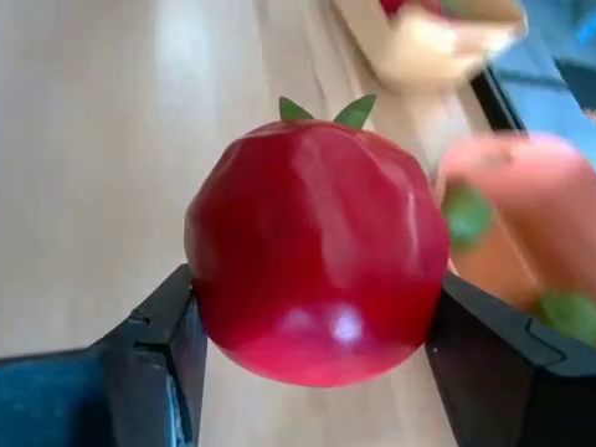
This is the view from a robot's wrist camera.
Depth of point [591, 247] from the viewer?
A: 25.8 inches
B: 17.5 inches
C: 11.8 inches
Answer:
C
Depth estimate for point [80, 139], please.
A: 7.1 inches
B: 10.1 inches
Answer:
B
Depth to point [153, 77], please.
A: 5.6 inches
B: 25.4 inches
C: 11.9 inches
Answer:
C
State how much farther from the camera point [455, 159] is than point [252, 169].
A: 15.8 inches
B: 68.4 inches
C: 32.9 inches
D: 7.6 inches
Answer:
D
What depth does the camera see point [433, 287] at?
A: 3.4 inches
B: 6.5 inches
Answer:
A
